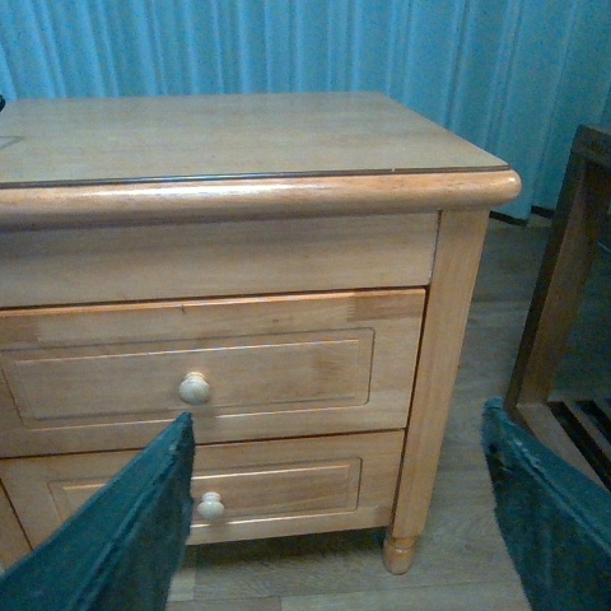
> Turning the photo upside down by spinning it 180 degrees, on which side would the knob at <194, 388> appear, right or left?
Right
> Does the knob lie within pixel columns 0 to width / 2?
Yes
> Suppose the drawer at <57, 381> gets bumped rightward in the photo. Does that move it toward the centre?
Yes
